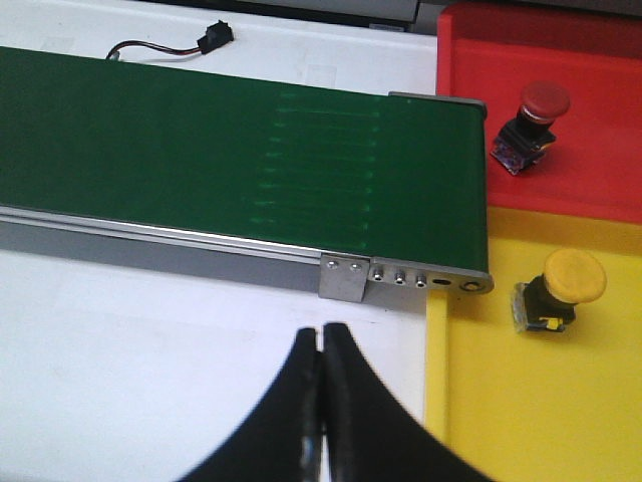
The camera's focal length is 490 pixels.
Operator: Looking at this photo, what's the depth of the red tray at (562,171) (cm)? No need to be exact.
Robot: 45 cm.
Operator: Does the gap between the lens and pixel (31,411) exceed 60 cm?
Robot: Nope.
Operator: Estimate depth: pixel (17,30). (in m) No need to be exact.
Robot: 0.55 m.
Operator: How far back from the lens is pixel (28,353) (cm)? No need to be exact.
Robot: 36 cm.
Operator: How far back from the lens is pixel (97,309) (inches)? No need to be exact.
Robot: 15 in.
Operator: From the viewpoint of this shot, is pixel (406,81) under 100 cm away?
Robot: Yep.
